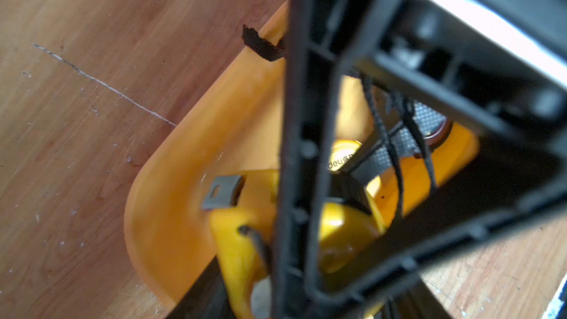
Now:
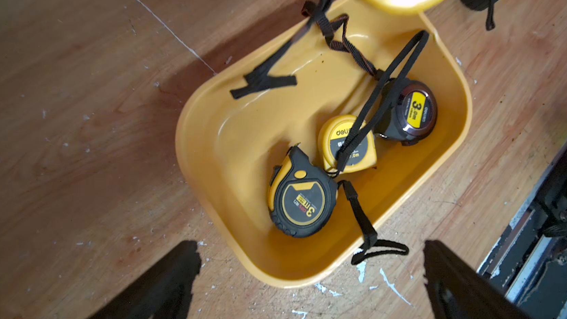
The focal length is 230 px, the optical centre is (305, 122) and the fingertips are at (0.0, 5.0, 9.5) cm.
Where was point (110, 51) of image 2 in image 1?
[79, 139]
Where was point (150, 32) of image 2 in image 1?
[110, 106]
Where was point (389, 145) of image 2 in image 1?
[401, 159]
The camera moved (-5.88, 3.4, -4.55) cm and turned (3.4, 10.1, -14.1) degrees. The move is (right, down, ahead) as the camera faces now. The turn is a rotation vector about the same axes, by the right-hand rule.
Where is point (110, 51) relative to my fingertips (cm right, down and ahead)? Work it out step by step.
Match in image 1: (79, 139)
Lens distortion: small
Without the rotation = (79, 139) rotated by (-3.4, -10.1, 14.1) degrees = (-16, 84)
Shift in x = -16 - 110 = -126 px
Pixels from centre = -16 - 305 = -321 px
Depth = (focal length · move right - pixels from centre · move ahead) / shift = (230 · (-5.88) - (-321) · (-4.55)) / (-126) = (-1352.4 - 1460.55) / (-126) = -2812.95 / (-126) = 22.3 cm
Right of the camera ≈ -18.9 cm
Down from the camera ≈ -6.4 cm
Offset = (right, down, depth) - fingertips = (-18.9, -6.4, 22.3) - (0.0, 5.0, 9.5) = (-18.9, -11.4, 12.8) cm
Between the fingers? no
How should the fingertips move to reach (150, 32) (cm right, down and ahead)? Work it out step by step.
Match in image 1: (110, 106)
Lens distortion: small
Without the rotation = (110, 106) rotated by (-3.4, -10.1, 14.1) degrees = (41, 57)
Shift in x = 41 - 150 = -109 px
Pixels from centre = 41 - 305 = -264 px
Depth = (focal length · move right - pixels from centre · move ahead) / shift = (230 · (-5.88) - (-264) · (-4.55)) / (-109) = (-1352.4 - 1201.2) / (-109) = -2553.6 / (-109) = 23.4 cm
Right of the camera ≈ -15.8 cm
Down from the camera ≈ -8.6 cm
Offset = (right, down, depth) - fingertips = (-15.8, -8.6, 23.4) - (0.0, 5.0, 9.5) = (-15.8, -13.6, 13.9) cm
Between the fingers? no
